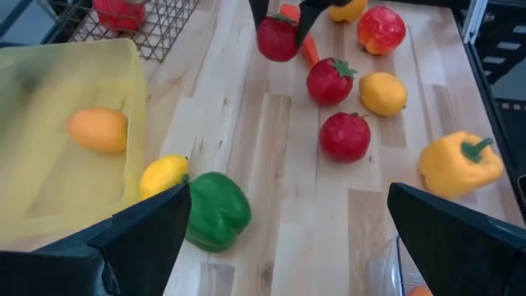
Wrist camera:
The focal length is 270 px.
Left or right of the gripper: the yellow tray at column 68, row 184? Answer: I'd say left.
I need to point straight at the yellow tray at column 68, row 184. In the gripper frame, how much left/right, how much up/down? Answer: It's 26.6 centimeters left and 10.2 centimeters down.
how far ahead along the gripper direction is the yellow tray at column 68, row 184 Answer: It's 20.9 centimeters.
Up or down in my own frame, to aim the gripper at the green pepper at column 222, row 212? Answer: The gripper should go down.
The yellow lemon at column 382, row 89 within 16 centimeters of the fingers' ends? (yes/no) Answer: no
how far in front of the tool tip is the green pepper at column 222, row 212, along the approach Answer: About 13.6 centimeters along the axis.
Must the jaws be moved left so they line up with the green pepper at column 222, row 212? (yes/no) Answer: yes
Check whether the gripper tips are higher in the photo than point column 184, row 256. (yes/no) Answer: Yes.
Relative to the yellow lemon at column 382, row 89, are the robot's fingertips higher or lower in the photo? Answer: In the photo, the robot's fingertips appear lower than the yellow lemon at column 382, row 89.
